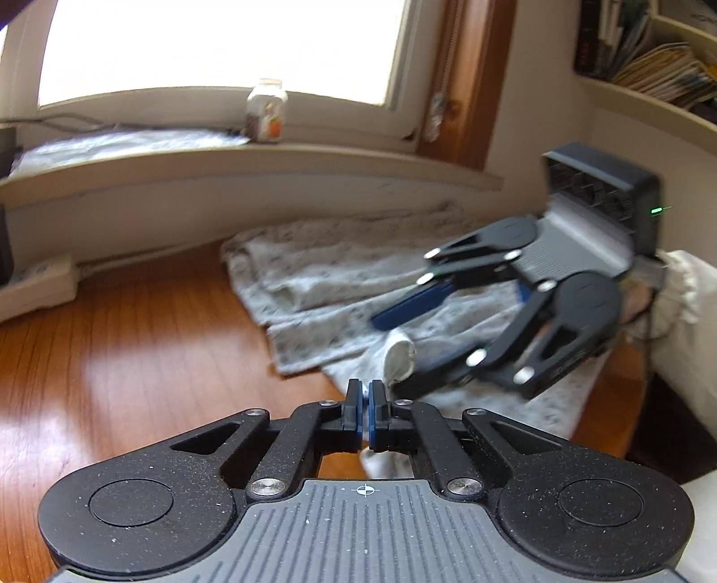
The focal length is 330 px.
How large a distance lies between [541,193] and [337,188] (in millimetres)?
622

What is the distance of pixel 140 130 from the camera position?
28.6 centimetres

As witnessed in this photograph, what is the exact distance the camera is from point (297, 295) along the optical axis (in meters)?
0.253

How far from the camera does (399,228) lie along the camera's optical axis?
0.484 meters

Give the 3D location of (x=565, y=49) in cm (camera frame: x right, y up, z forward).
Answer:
(50.2, 63.0, 54.3)

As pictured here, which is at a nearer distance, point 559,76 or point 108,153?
point 108,153

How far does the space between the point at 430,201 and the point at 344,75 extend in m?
0.267

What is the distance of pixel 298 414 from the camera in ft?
0.303

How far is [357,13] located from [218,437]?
2.036 feet

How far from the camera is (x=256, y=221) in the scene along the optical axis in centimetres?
37.9

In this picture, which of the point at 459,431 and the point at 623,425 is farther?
the point at 623,425

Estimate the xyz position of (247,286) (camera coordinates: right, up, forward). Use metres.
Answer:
(-0.102, 0.011, 0.274)

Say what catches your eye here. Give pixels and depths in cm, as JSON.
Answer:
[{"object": "jar", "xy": [267, 112], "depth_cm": 33.8}]

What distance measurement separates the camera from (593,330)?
5.25 inches

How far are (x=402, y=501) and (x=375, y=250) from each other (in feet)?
1.124

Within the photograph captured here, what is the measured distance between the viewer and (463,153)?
525 mm

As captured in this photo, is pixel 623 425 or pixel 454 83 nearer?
pixel 623 425

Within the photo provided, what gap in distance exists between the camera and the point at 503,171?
2.079 ft
